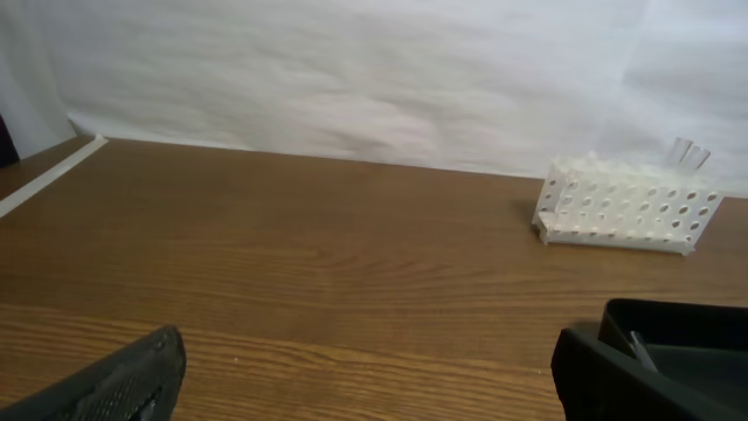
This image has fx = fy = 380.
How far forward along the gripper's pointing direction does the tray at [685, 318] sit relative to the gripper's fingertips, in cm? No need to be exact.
19 cm
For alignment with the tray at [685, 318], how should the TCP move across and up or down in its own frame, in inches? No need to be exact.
10 in right, then 6 in down
